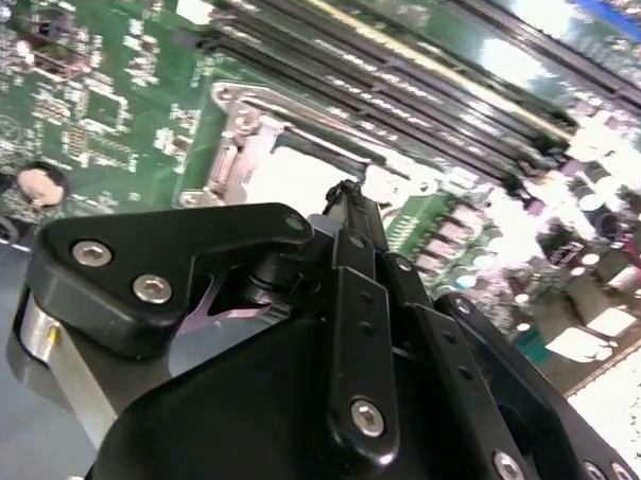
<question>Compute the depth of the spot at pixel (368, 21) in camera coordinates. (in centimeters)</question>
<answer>15.1 centimeters.</answer>
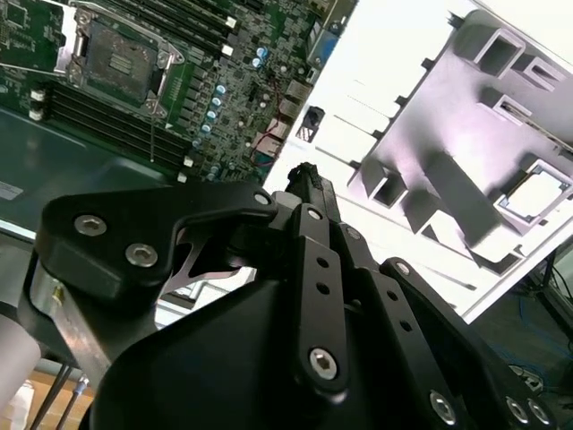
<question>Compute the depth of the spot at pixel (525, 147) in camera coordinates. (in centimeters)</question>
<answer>36.2 centimeters.</answer>
